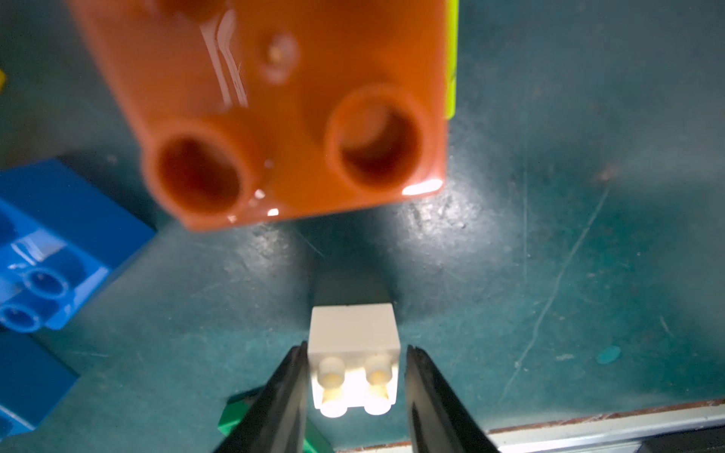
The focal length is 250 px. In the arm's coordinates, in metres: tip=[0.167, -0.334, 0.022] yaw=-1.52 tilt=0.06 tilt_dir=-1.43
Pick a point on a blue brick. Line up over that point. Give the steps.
Blue brick: pixel (69, 234)
Spot straight below the gripper: (358, 364)
Error right in the image ≈ -0.072 m
Error up in the image ≈ 0.058 m
Image right, in the arm's axes = (cos(yaw), sin(yaw)) = (cos(-1.52), sin(-1.52)) = (0.051, -0.999)
Image up, in the arm's axes = (-sin(yaw), cos(yaw)) = (0.999, 0.051)
Move = error right × image right + error up × image up = -0.072 × (0.051, -0.999) + 0.058 × (0.999, 0.051) = (0.054, 0.075) m
Goal = tip + move = (0.167, -0.334) + (0.054, 0.075) = (0.221, -0.259) m
Length of the move = √(0.054² + 0.075²) = 0.092 m
Lined up before the move (within 0.02 m)? 0.092 ≥ 0.02, so no
